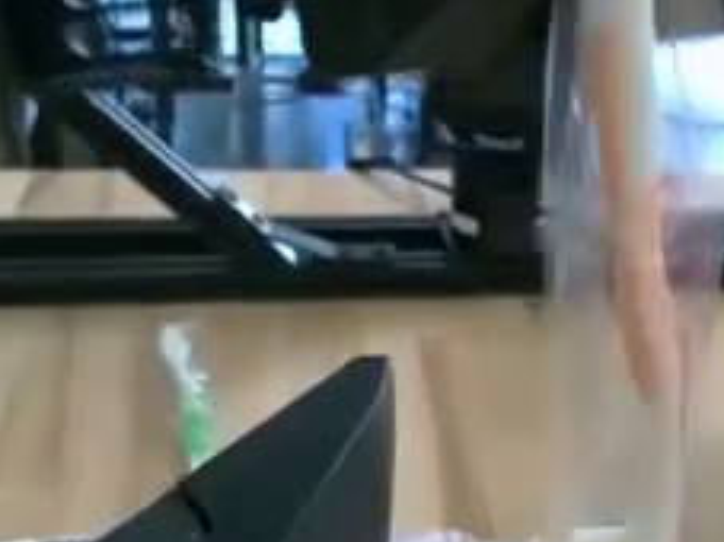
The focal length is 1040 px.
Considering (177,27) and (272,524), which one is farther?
(177,27)

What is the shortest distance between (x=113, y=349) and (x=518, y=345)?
8.52 inches

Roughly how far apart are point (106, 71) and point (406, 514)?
31.0cm

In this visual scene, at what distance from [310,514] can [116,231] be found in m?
0.593

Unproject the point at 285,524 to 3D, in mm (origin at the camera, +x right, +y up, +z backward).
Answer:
(-5, -17, -70)

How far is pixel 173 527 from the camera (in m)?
0.071

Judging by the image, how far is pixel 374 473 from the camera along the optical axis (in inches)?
3.76

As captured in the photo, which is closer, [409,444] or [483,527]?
[483,527]

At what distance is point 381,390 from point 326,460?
0.72 inches

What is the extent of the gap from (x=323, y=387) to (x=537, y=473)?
39.8 centimetres

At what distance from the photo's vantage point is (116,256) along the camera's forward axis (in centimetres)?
63.7

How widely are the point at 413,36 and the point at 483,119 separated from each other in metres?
0.430

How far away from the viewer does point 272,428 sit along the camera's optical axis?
0.087 m

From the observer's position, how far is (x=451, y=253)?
630mm

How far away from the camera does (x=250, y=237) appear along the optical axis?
60.6cm

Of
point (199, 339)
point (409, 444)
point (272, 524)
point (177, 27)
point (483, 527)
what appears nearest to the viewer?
point (272, 524)

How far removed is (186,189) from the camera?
593mm

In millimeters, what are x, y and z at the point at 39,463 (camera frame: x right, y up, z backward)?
(-141, -85, -488)

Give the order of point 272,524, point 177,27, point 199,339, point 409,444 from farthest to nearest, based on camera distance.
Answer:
1. point 199,339
2. point 409,444
3. point 177,27
4. point 272,524

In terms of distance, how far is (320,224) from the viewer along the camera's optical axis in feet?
2.135

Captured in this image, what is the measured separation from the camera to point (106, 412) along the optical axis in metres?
0.519

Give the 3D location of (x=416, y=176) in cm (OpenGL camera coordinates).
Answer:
(3.9, 6.6, -72.7)
